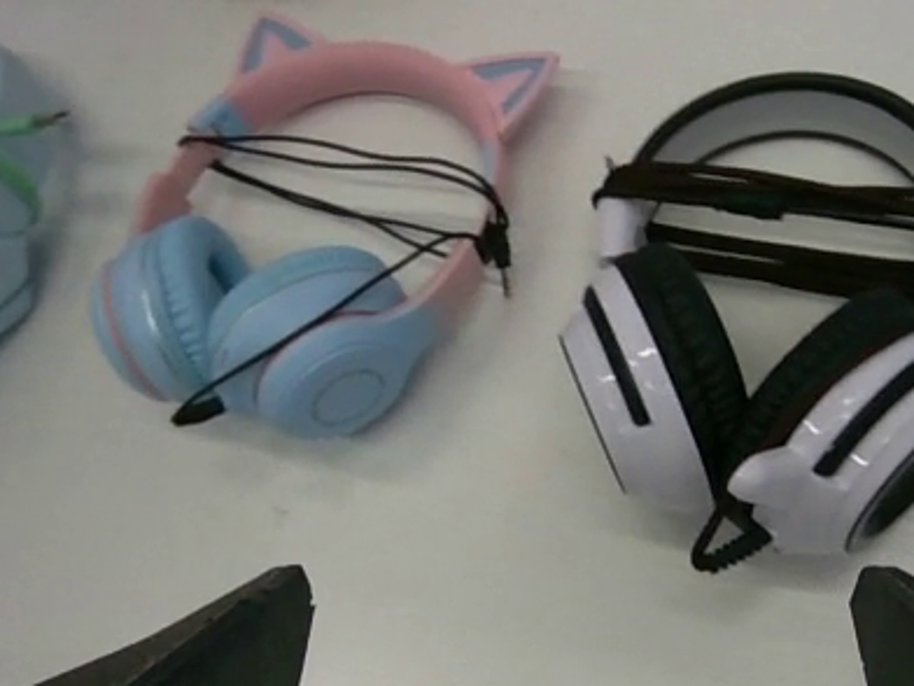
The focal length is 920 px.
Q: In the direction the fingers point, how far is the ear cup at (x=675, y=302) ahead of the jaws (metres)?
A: 0.155m.
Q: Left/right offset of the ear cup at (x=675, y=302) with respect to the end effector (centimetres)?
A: Right: 3.2cm.
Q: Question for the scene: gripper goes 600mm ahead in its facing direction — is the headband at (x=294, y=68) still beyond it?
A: No.
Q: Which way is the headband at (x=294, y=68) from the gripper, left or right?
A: Left.
